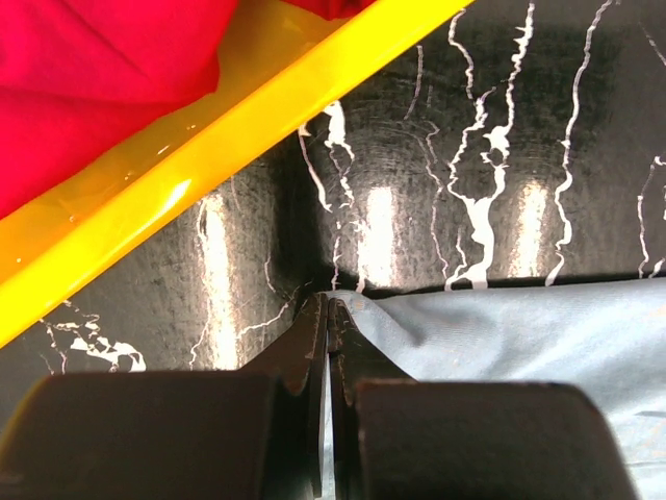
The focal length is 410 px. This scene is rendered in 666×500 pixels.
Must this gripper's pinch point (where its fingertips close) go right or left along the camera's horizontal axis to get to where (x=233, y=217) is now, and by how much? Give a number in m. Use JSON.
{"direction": "left", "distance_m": 0.038}

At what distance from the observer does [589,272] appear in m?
0.18

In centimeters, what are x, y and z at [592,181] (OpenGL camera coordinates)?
(10.8, 3.0, -16.8)

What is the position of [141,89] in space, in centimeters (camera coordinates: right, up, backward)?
(-4.1, 3.5, -8.6)

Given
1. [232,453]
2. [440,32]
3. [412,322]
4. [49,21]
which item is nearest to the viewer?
[232,453]

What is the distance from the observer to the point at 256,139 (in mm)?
92

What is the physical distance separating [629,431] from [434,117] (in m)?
0.19

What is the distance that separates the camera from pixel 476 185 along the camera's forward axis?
0.16m

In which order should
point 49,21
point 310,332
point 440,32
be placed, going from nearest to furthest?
point 49,21
point 310,332
point 440,32

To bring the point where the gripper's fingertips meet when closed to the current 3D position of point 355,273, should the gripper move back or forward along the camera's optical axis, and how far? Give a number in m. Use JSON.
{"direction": "forward", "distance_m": 0.021}

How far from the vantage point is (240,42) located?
0.465ft

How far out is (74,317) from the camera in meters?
0.17

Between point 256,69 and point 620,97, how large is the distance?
142mm

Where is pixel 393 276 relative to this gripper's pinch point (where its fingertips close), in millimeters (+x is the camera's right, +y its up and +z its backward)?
(27, 10, -23)

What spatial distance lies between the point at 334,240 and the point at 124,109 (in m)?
0.09

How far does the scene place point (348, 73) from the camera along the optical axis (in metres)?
0.09

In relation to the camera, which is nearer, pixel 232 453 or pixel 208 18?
pixel 232 453

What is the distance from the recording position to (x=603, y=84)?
0.16 meters

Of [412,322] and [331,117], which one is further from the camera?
[412,322]

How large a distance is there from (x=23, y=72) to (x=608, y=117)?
0.19 meters

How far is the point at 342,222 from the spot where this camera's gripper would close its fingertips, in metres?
0.04

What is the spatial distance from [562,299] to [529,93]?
8.9 centimetres

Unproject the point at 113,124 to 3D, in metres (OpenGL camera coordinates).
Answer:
(-0.056, 0.033, -0.101)

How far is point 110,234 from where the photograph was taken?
9.5 centimetres

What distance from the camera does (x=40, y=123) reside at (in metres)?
0.09

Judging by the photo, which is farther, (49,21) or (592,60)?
(592,60)

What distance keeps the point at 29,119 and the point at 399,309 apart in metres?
0.14
